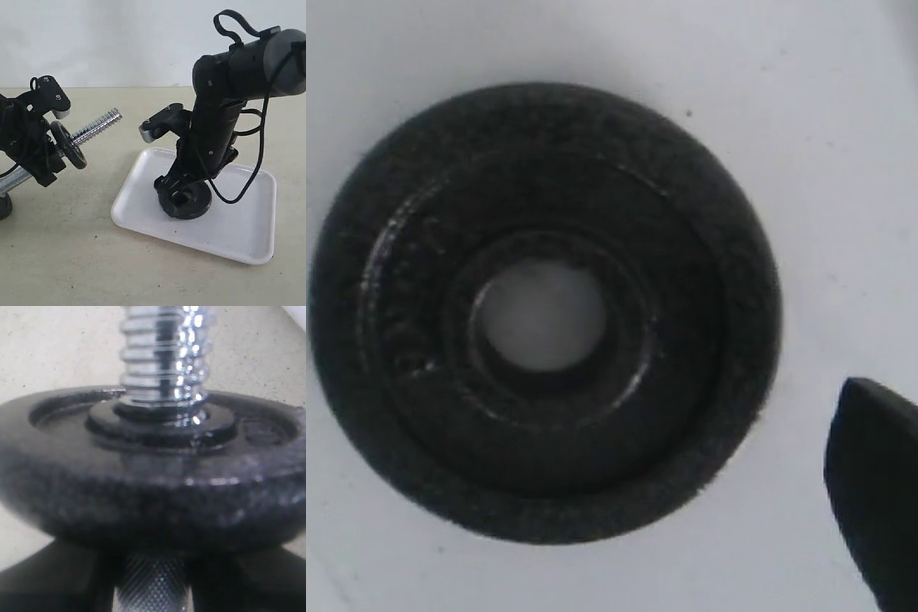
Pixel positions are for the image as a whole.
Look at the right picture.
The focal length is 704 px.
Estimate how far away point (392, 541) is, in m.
0.163
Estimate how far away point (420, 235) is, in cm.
13.5
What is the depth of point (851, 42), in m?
0.143
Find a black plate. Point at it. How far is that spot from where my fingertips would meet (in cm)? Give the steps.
Where the fingertips would meet: pixel (538, 425), depth ≈ 12.0 cm
Black plate: pixel (688, 254), depth ≈ 13.6 cm
Ahead = object depth - fingertip depth = 13.6 - 12.0 = 1.6 cm
Right of the fingertips ≈ 2.9 cm
Down from the fingertips ≈ -2.9 cm
Total distance = √(ahead² + right² + down²) = √(1.6² + 2.9² + (-2.9)²) = 4.4 cm
